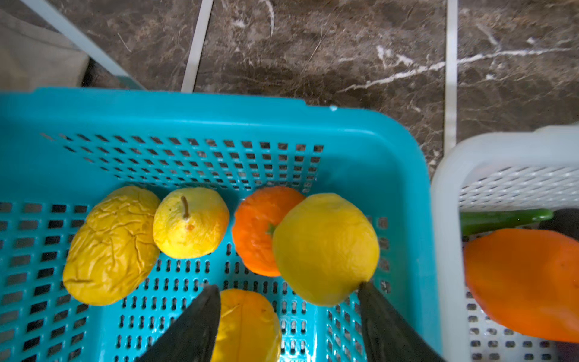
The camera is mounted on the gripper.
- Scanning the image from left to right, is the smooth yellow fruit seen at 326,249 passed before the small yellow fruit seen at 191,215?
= no
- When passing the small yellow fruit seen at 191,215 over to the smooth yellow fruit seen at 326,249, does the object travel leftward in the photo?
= no
